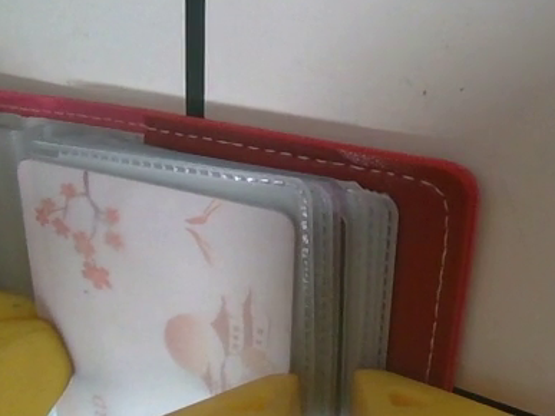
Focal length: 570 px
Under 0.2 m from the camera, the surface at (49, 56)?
Yes.
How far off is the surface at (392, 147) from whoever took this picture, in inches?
Approximately 3.3 in.
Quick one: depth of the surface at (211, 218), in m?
Approximately 0.091 m.
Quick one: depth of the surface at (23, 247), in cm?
Approximately 12.7 cm.
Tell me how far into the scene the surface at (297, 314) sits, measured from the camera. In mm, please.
Approximately 89 mm.
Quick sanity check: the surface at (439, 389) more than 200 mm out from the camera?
No.
